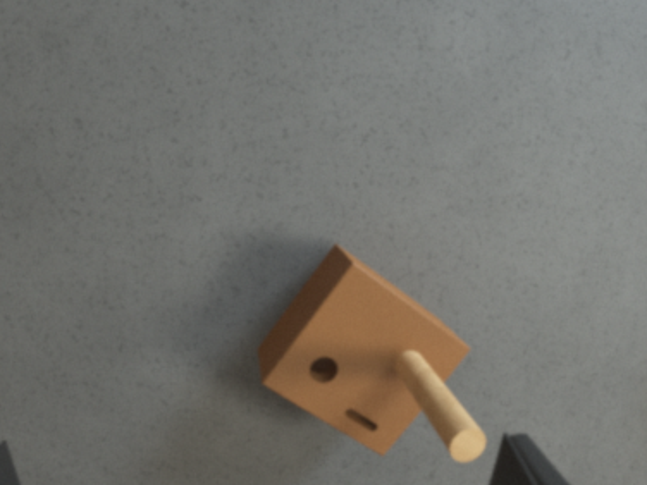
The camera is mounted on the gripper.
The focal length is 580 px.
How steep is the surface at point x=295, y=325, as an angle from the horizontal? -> around 89°
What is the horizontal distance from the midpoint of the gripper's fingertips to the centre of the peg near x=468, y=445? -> around 6.8 centimetres
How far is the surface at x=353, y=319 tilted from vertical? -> around 90°
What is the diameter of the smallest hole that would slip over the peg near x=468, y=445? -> around 1.2 centimetres
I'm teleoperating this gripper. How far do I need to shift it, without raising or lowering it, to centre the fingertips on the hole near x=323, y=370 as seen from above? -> around 3.7 centimetres
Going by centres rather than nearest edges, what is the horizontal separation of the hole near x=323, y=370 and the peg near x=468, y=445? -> around 3.5 centimetres
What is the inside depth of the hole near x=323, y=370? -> around 1.0 centimetres
